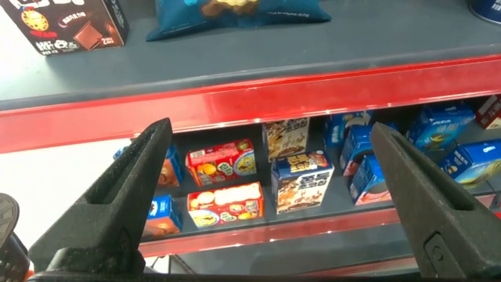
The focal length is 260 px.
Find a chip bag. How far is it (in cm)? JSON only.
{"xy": [186, 16], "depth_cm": 25.6}
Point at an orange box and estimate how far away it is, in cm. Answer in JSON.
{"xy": [228, 204], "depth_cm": 52.7}
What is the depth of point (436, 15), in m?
0.298
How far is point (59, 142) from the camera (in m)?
0.257
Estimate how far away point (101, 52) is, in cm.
27.8
